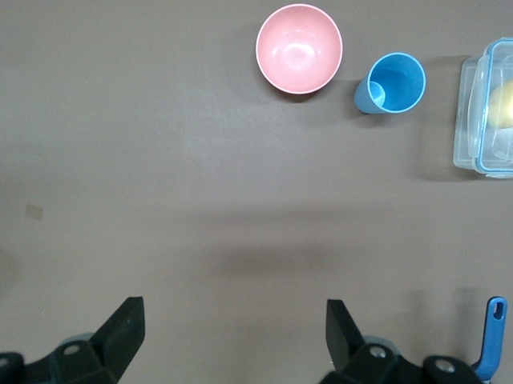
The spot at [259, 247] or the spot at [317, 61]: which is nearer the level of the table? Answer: The spot at [259, 247]
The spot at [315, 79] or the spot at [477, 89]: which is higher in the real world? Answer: The spot at [477, 89]
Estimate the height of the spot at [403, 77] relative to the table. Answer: 71 millimetres
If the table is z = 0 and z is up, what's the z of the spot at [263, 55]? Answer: 35 millimetres
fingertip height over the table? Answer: 402 millimetres
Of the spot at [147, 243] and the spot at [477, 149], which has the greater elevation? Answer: The spot at [477, 149]
